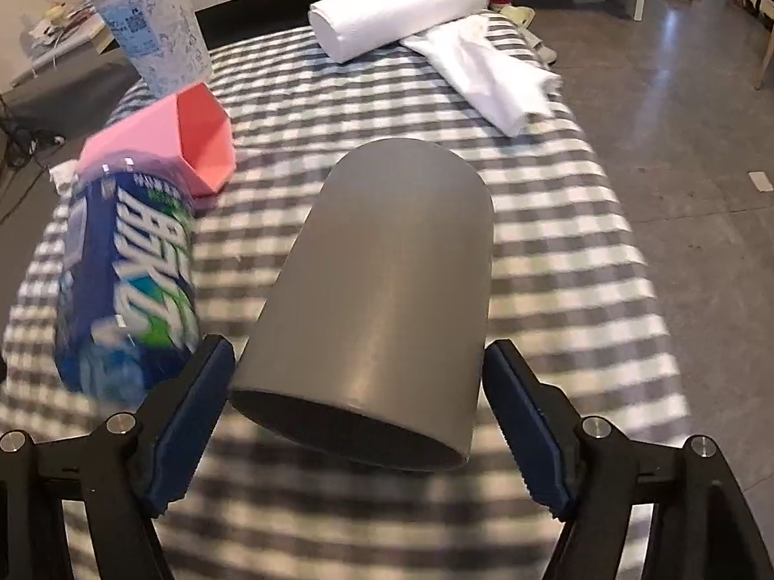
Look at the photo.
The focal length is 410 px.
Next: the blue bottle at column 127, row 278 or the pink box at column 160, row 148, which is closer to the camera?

The blue bottle.

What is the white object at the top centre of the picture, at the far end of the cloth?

It is a white roll that looks like paper towel.

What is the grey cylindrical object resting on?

It is resting on a checked cloth.

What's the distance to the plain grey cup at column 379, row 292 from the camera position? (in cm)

10.2cm.

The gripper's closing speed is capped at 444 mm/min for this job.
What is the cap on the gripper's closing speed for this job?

The closing speed is capped at 444 mm/min.

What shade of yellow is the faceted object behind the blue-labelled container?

It isn't yellow; it's pink.

